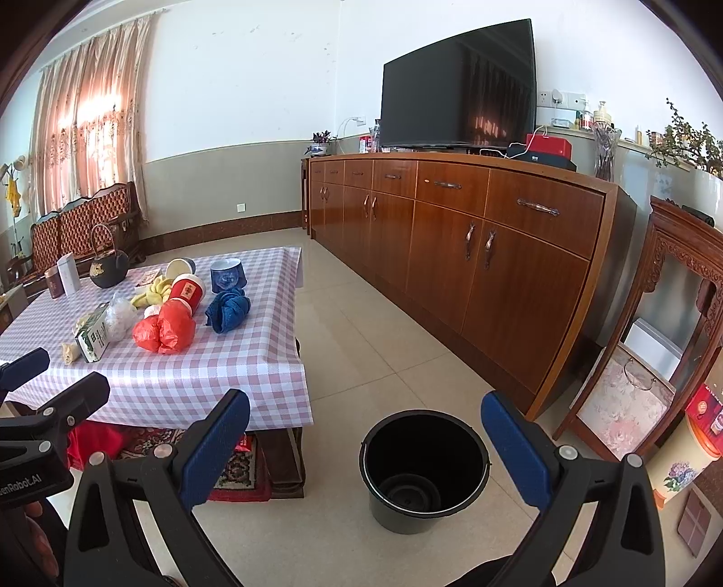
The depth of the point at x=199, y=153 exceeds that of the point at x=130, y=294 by 60 inches.
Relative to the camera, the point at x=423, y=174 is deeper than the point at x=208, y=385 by 27 inches.
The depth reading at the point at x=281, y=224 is 112 inches.
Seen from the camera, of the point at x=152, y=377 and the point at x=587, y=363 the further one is the point at x=587, y=363.
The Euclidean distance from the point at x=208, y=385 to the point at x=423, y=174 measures 41 inches.
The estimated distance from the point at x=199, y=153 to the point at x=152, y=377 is 109 inches.
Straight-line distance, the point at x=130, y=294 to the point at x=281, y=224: 98 inches.
